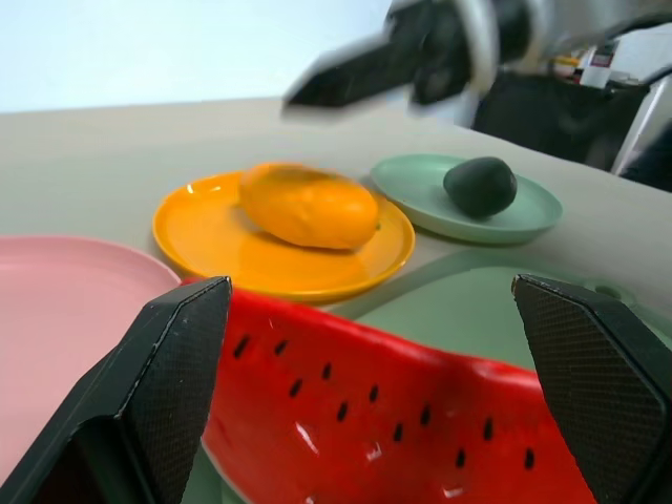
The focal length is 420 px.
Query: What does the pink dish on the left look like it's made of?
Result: It looks like it's made of smooth plastic.
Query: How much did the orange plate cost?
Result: Can't tell from the photo.
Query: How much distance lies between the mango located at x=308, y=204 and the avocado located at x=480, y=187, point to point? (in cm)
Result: 17.4
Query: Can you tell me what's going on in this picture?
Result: A gripper is around a red piece with dark seed marks, like a watermelon slice, with colorful plates behind it holding an orange fruit-like item and a dark green one, and a blurry dark robotic device above.
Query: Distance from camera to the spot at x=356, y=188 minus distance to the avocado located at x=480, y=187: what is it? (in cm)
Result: -7.6
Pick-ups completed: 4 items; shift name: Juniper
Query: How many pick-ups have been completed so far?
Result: So far, 4 items have been picked up.
